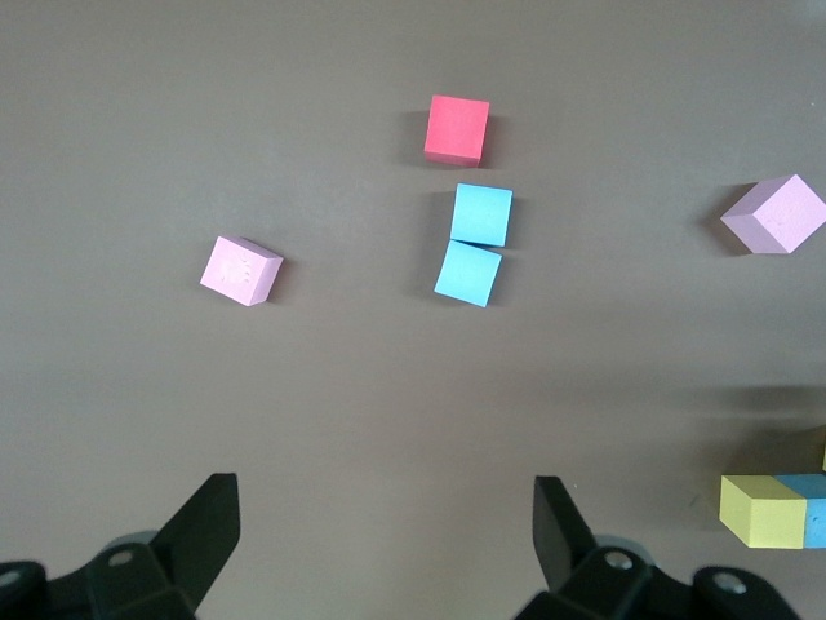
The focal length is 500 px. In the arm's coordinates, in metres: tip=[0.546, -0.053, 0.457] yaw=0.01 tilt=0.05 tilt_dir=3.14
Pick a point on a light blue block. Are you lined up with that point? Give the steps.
Light blue block: at (469, 268)
Where the gripper would land: (429, 332)
Gap right in the picture: about 0.047 m
Gap up in the picture: about 0.080 m
Picture right, in the arm's axes = (cos(yaw), sin(yaw)) = (cos(0.01), sin(0.01)) = (1.000, 0.010)
Picture up, in the arm's axes = (-sin(yaw), cos(yaw)) = (-0.010, 1.000)
Move = gap right * picture right + gap up * picture up = 0.047 * (1.000, 0.010) + 0.080 * (-0.010, 1.000) = (0.046, 0.080) m
Goal = tip + move = (0.546, -0.053) + (0.046, 0.080) = (0.592, 0.027) m
Length of the move = sqrt(0.046^2 + 0.080^2) = 0.092 m
Lined up (within 0.02 m)? 0.092 >= 0.02, so no
